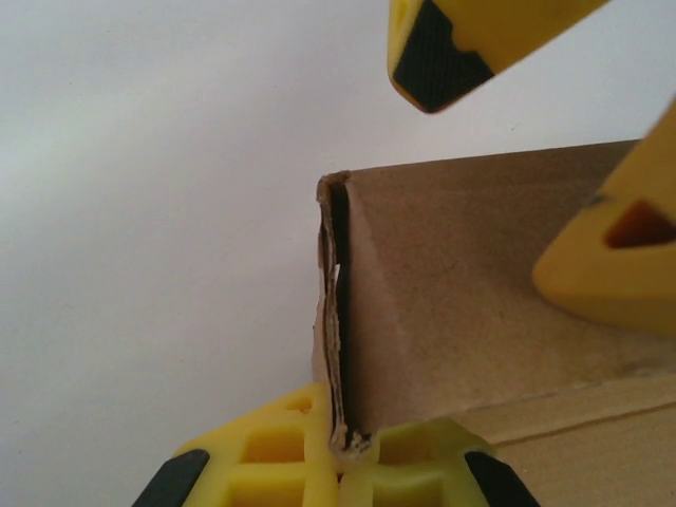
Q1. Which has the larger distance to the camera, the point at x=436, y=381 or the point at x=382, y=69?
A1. The point at x=382, y=69 is deeper.

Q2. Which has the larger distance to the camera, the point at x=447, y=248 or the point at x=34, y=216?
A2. The point at x=34, y=216 is deeper.

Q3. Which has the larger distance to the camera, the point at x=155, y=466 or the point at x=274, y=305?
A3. The point at x=274, y=305 is deeper.

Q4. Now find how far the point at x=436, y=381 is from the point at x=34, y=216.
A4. Straight line: 0.182 m.

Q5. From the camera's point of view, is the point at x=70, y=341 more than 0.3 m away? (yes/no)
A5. no

